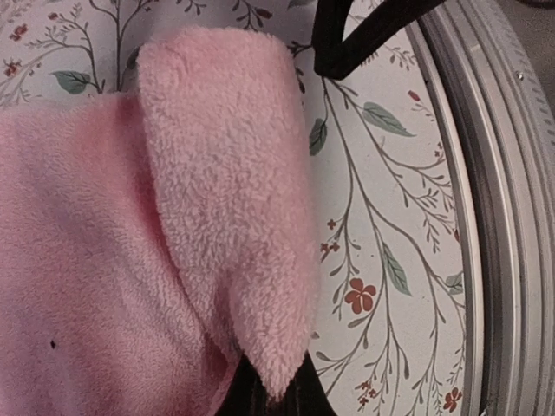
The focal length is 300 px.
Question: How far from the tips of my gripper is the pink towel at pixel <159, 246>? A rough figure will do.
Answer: 5 cm

